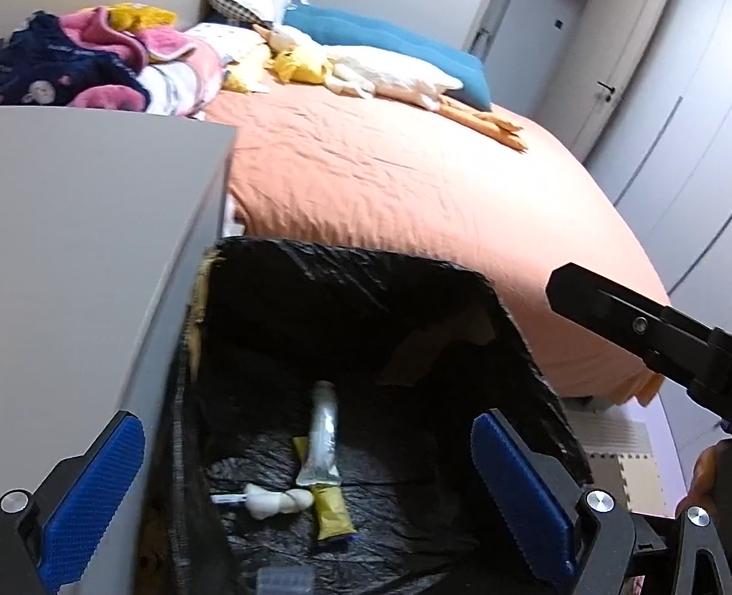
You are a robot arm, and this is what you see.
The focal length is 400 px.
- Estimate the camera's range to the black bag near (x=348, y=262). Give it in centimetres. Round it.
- approx. 43 cm
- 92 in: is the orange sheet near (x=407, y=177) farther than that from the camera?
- no
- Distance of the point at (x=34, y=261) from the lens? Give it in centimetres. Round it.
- approx. 18 cm
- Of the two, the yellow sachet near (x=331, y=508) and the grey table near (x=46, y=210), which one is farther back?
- the yellow sachet
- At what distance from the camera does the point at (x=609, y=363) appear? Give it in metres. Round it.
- approx. 1.15 m
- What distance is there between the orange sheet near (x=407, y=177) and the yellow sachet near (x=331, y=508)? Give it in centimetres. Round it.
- approx. 83 cm
